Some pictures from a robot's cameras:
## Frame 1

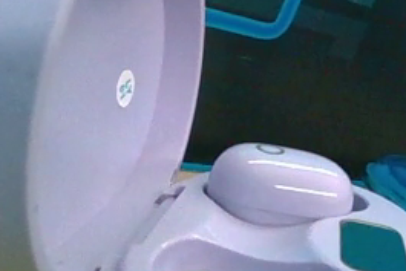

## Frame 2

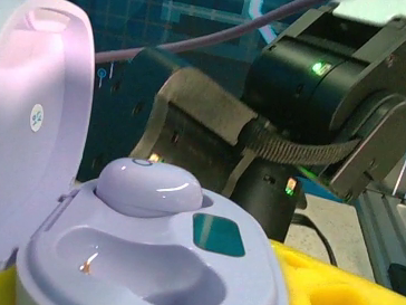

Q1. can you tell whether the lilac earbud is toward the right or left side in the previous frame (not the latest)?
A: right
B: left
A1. A

